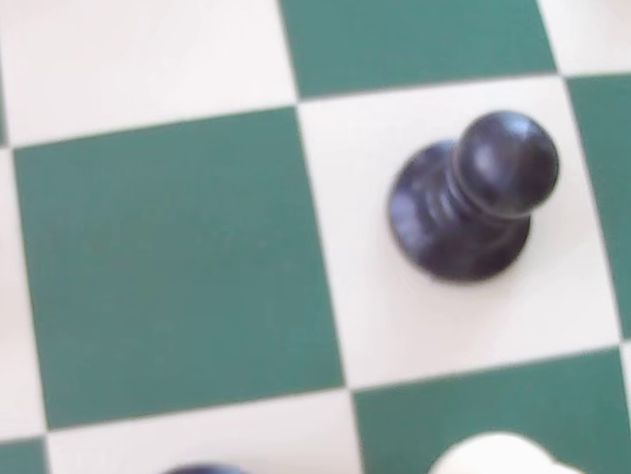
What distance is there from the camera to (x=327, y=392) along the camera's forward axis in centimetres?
12.8

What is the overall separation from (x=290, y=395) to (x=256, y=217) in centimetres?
2.3

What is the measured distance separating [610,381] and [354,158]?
45mm

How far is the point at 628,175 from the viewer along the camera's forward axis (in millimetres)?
138

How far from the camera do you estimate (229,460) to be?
0.126 metres

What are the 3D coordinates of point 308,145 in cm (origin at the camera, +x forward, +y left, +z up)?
(13.5, 0.1, 1.2)

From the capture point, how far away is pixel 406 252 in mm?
131

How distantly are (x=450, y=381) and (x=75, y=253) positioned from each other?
0.163ft

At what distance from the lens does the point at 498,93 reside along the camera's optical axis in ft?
0.456

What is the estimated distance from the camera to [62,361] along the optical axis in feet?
0.415

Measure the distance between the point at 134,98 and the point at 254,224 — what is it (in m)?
0.023

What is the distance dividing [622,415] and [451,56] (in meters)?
0.053

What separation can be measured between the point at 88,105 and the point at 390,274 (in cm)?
4.5

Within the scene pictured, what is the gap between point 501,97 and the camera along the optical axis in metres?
0.139

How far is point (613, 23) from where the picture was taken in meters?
0.143

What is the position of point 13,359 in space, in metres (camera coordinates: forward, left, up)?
(0.126, 0.037, -0.015)

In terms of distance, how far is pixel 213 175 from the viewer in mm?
133

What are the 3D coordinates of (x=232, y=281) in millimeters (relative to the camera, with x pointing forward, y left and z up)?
(130, 10, -6)
